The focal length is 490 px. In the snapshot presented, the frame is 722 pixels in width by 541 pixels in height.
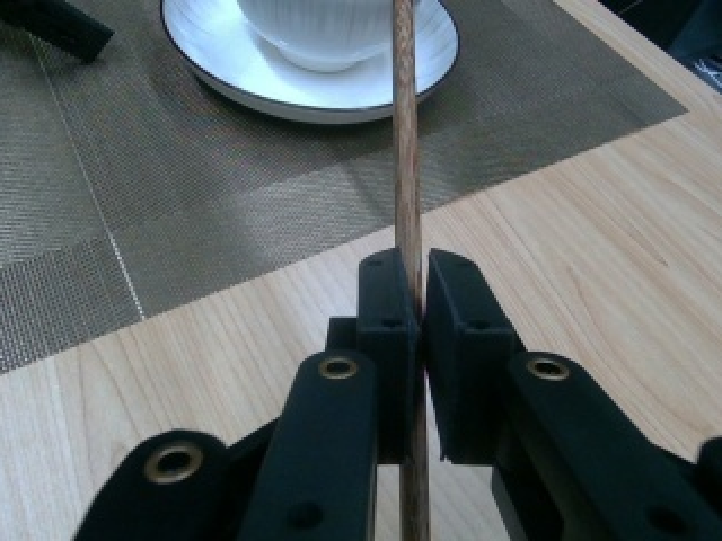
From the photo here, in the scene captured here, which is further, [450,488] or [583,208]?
[583,208]

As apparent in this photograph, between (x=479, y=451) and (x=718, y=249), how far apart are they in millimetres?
283

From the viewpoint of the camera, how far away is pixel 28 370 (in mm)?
189

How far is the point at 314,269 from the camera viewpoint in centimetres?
23.5

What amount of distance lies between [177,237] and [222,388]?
3.12 inches

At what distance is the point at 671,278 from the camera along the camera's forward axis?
0.267m

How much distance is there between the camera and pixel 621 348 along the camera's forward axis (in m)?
0.237

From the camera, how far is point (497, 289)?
0.803 ft

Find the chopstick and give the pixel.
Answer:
[402, 136]

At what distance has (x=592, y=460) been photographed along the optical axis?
0.055 m

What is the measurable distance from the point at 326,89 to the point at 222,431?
20.9 centimetres

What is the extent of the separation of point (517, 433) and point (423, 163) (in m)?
0.231

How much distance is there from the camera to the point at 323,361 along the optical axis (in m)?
0.075

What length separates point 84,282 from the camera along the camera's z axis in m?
0.214

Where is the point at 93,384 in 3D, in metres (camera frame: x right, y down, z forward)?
(-0.104, 0.045, 0.191)

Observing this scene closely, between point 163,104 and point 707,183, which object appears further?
point 707,183

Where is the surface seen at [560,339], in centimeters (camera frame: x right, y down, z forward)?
(9.6, 3.3, 23.4)

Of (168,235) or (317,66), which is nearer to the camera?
(168,235)
